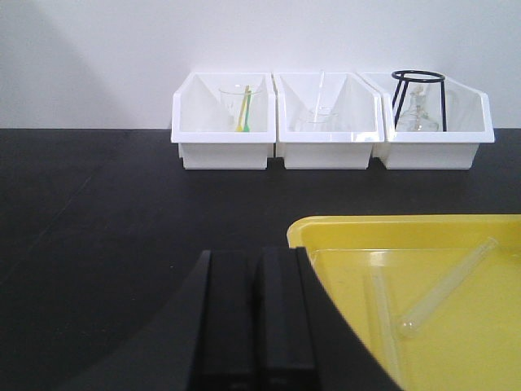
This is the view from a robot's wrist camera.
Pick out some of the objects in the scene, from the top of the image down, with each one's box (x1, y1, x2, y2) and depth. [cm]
1. white plastic bin: [171, 72, 276, 169]; 72.0 cm
2. white plastic bin: [360, 72, 495, 169]; 61.9 cm
3. white plastic bin: [274, 72, 384, 169]; 57.7 cm
4. yellow tray: [287, 215, 521, 391]; 39.7 cm
5. clear plastic tube: [398, 237, 497, 337]; 33.3 cm
6. clear plastic tube: [371, 266, 403, 385]; 30.6 cm

